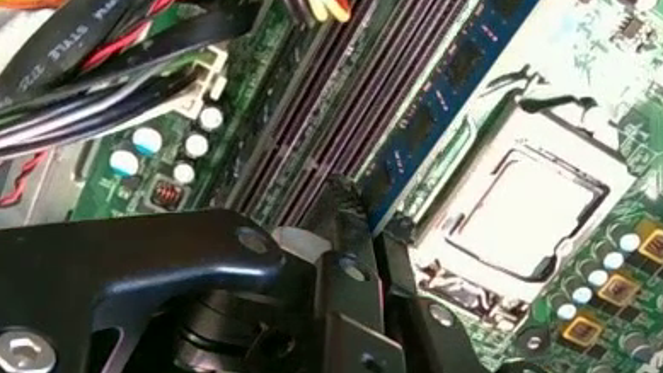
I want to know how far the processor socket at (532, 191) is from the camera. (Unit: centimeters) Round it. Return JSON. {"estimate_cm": 20}
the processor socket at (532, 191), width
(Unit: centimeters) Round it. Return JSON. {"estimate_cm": 6}
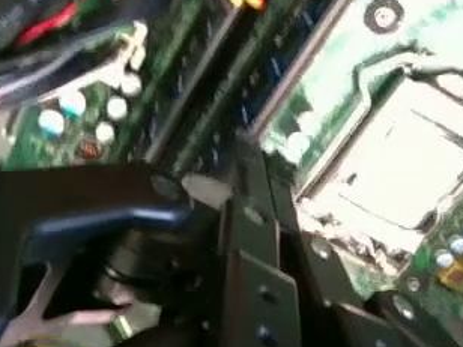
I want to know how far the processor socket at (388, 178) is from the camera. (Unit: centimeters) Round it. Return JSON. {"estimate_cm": 20}
